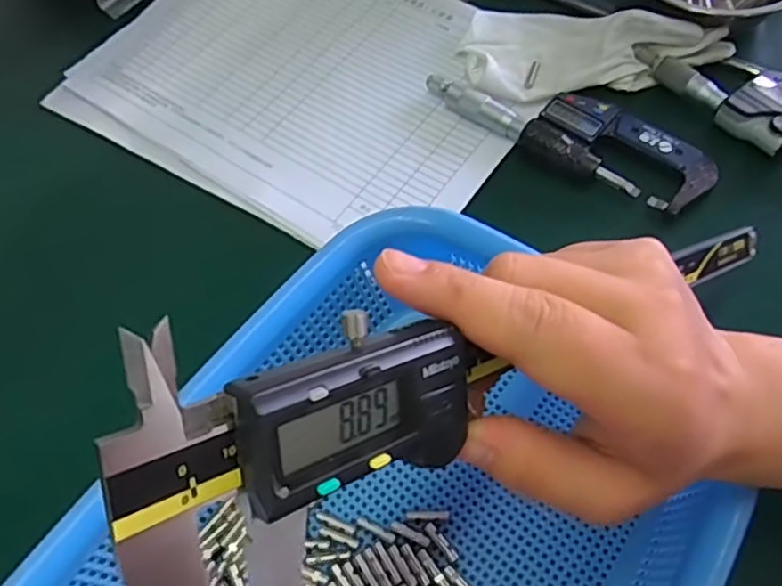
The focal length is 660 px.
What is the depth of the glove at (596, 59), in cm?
43.9
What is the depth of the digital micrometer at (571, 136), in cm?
41.9
